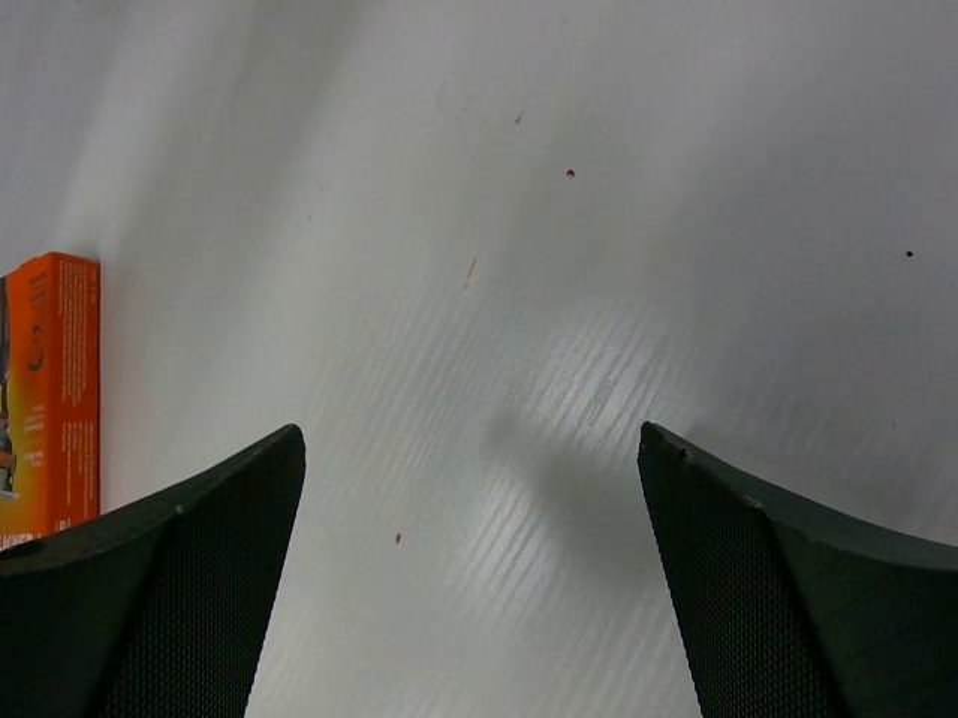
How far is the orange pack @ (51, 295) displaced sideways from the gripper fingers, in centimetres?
From here, 22.0 cm to the left.
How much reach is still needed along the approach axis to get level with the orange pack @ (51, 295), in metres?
Approximately 0.144 m.
